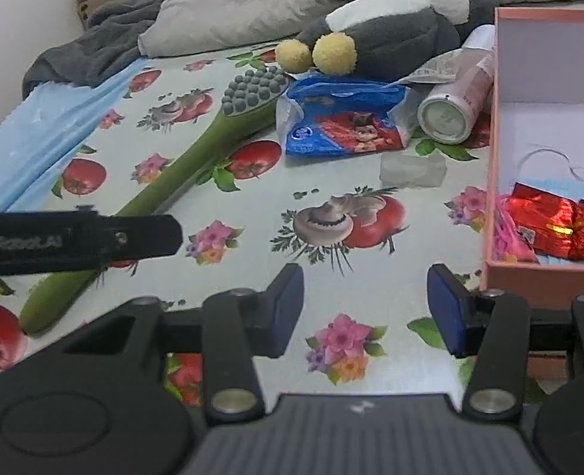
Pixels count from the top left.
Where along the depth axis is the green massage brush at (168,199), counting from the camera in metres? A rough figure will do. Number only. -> 0.49
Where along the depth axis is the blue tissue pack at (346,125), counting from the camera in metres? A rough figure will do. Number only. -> 0.47
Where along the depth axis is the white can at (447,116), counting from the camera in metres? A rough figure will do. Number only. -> 0.42
